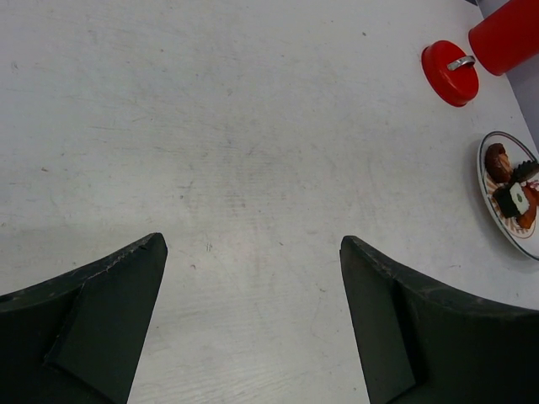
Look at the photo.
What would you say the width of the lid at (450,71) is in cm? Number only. 7.7
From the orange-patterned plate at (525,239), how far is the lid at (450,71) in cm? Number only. 26.7
